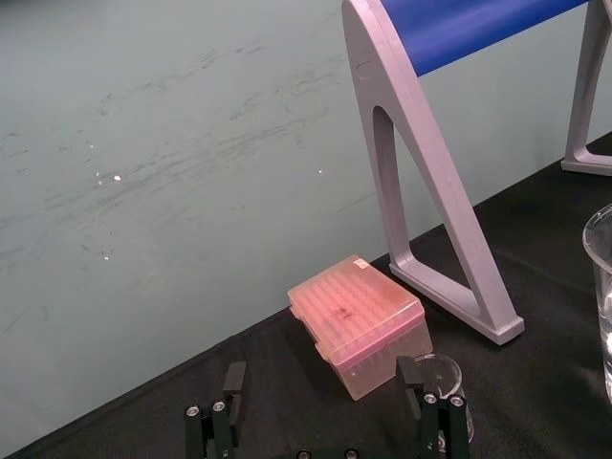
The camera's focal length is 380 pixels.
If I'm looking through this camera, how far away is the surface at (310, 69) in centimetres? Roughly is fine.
about 65 centimetres
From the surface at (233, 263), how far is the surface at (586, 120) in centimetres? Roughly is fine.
about 56 centimetres
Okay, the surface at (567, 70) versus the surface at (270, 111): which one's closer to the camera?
the surface at (270, 111)
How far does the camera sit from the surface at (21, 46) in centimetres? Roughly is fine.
about 53 centimetres
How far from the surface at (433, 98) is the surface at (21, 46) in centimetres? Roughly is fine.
about 66 centimetres
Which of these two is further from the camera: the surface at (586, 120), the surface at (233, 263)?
the surface at (233, 263)
